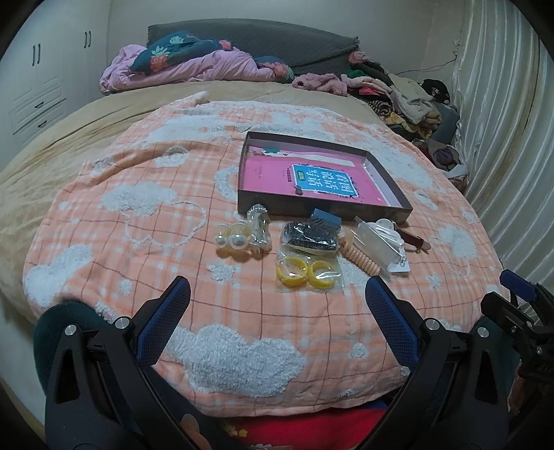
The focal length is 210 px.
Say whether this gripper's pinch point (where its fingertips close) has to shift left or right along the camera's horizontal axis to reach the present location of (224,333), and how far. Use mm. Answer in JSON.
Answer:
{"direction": "left", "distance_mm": 54}

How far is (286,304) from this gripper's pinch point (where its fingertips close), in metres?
0.112

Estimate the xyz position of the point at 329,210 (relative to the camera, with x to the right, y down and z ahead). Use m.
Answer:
(0.079, -0.014, 0.313)

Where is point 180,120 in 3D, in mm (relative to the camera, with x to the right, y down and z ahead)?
(-295, -306, 555)

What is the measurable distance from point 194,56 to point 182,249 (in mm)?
1544

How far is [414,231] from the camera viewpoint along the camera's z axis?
0.338 m

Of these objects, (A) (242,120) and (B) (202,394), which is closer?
(B) (202,394)

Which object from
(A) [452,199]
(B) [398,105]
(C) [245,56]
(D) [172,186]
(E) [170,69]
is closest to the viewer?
(D) [172,186]

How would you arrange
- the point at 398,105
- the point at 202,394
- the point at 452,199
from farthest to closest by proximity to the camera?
the point at 398,105, the point at 452,199, the point at 202,394

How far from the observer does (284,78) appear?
4.439 feet

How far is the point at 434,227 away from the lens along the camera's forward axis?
1.170 ft

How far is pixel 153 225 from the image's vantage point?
0.264m

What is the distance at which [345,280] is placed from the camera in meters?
0.258

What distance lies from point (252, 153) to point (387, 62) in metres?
2.314

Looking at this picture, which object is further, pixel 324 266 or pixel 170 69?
pixel 170 69

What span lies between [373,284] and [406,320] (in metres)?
0.033

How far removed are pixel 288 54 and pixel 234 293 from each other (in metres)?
2.157

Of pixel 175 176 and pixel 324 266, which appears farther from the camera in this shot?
pixel 175 176

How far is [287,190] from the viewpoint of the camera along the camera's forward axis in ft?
1.189

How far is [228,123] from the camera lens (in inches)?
21.75

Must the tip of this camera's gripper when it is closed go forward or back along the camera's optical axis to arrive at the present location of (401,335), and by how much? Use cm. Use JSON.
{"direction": "back", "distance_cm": 6.3}

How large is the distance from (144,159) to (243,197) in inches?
10.31

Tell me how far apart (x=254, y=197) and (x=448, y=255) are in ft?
1.232

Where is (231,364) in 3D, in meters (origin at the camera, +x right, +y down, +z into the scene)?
(-0.047, 0.149, 0.181)

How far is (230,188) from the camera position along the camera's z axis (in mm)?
350

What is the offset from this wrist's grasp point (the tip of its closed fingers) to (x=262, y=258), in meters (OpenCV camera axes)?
(-0.017, 0.012, 0.131)

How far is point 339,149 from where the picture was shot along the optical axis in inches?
19.04
